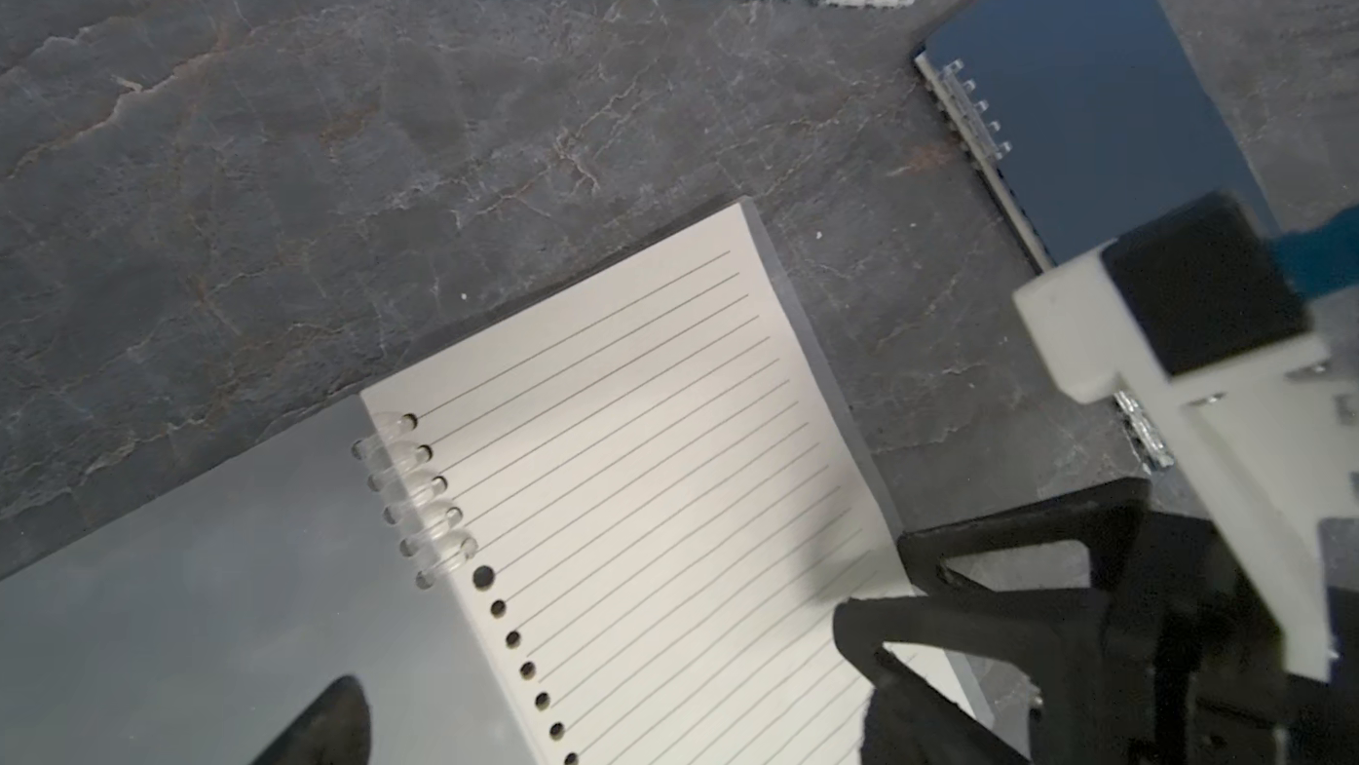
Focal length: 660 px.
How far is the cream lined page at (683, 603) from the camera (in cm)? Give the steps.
True size ≈ 14.5 cm
Opposite edges: (503, 686), (881, 513)
Size in the image = √((881 - 503)² + (686 - 513)²) = 416 px
Distance = focal length · true size / size in the image = 660 · 14.5 / 416 = 23.0 cm
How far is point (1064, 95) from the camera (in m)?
0.301
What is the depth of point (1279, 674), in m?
0.129
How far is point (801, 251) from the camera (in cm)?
25.0
